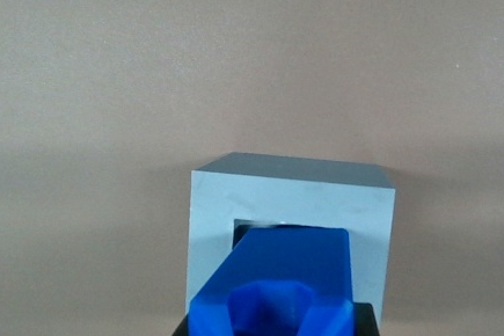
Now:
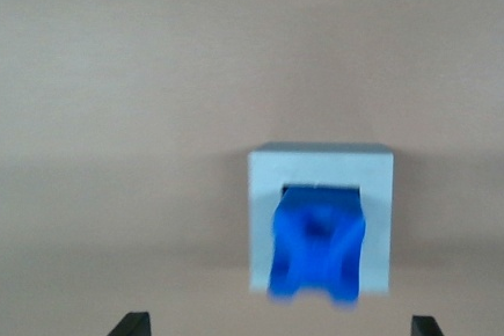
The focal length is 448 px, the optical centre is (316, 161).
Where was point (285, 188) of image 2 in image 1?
[240, 227]
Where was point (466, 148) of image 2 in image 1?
[489, 166]
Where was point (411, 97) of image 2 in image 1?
[420, 97]
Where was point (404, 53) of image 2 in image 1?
[412, 39]
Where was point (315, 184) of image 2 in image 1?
[283, 222]
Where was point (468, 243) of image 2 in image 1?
[487, 288]
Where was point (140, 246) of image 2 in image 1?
[63, 282]
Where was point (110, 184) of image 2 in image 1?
[23, 203]
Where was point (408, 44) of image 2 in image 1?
[417, 26]
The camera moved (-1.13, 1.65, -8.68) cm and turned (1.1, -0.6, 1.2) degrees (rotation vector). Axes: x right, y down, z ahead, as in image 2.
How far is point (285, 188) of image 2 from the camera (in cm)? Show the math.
In image 1: (240, 227)
Lens distortion: small
Without the rotation = (240, 227) rotated by (-1.1, 0.6, -1.2) degrees = (246, 237)
Disparity in y = 237 − 188 = 49 px
Pixels from centre = 237 − 161 = 76 px
Depth = (focal length × move down − pixels from centre × move ahead) ÷ disparity = (448 × 1.65 − 76 × (-8.68)) ÷ 49 = (739.2 − (-659.68)) ÷ 49 = 1398.88 ÷ 49 = 28.5 cm
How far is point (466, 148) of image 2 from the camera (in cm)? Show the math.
In image 1: (489, 166)
Lens distortion: small
Without the rotation = (489, 166) rotated by (-1.1, 0.6, -1.2) degrees = (495, 171)
Disparity in x = 495 − 466 = 29 px
Pixels from centre = 495 − 316 = 179 px
Depth = (focal length × move right − pixels from centre × move ahead) ÷ disparity = (448 × (-1.13) − 179 × (-8.68)) ÷ 29 = (-506.24 − (-1553.72)) ÷ 29 = 1047.48 ÷ 29 = 36.1 cm
